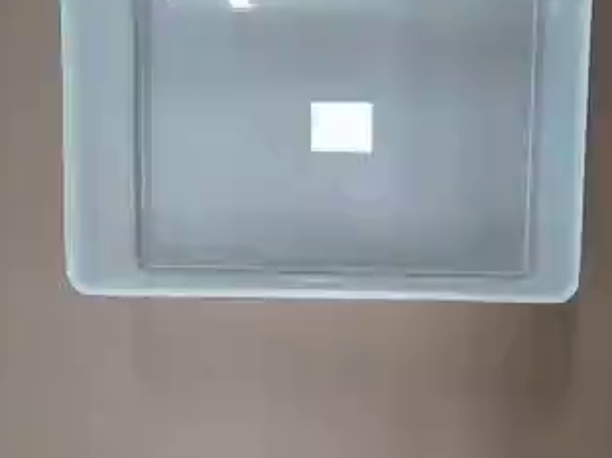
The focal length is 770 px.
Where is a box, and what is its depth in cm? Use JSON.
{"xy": [327, 97], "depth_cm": 56.5}
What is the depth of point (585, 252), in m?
0.58
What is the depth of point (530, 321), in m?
0.58
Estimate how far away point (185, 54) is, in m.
0.56
